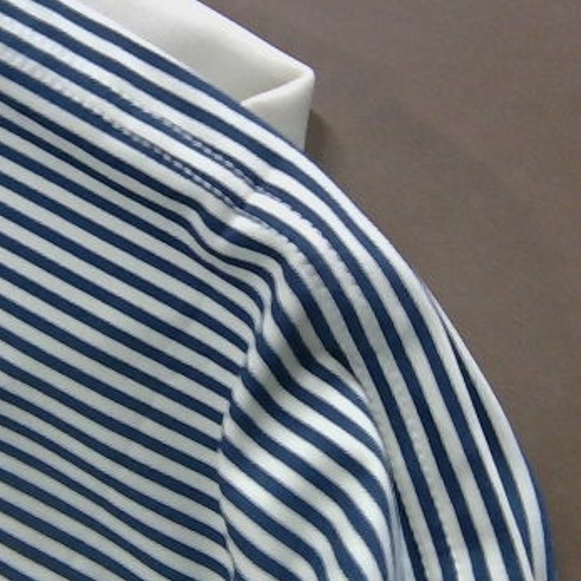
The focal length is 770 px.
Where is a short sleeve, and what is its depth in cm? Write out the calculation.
Pixel: (394, 576)
Opposite edges: (221, 493), (531, 474)
Span in the image = sqrt((531 - 221)**2 + (493 - 474)**2) = 311 px
Physical span ~ 7.5 cm
Depth = focal length * physical span / span in the image = 770 * 7.5 / 311 = 18.6 cm
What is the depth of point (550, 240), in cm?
20.3
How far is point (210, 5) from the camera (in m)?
0.206
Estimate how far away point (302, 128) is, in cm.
20.4
